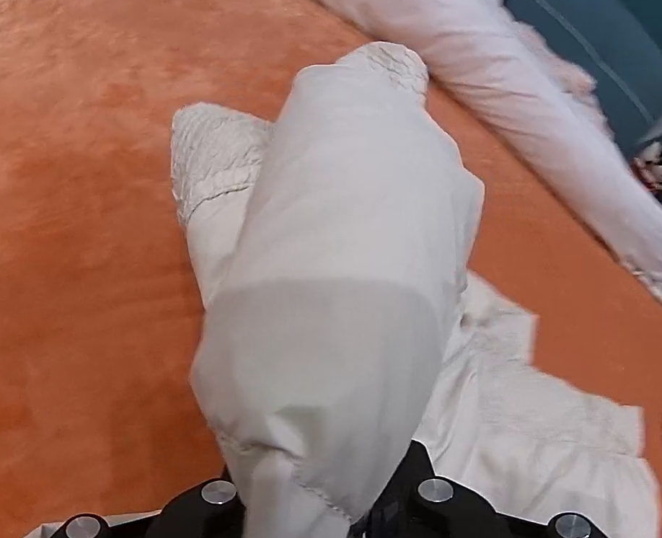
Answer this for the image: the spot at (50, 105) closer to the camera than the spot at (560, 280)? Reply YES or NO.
YES
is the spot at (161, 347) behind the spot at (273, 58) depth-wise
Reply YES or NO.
NO
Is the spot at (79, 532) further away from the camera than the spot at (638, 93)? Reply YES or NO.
NO
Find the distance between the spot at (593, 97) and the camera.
It's 139.5 cm away.
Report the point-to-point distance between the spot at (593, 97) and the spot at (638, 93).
The distance is about 39.1 cm.
